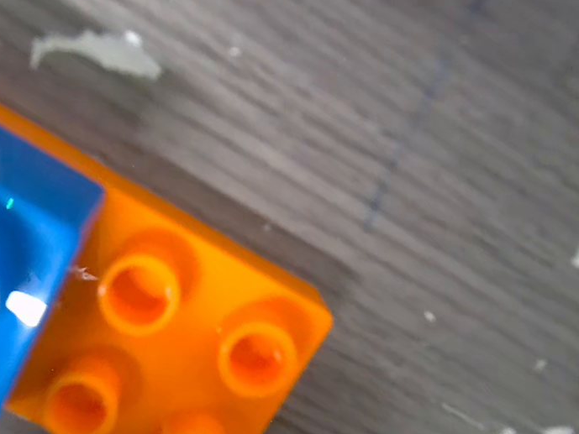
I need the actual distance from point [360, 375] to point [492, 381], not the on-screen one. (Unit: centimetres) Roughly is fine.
2 centimetres.

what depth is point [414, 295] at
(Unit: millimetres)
82 millimetres.

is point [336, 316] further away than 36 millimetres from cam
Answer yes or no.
Yes.

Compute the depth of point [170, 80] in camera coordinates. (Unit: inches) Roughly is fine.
3 inches.

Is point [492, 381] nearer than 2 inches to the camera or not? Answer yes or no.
No.

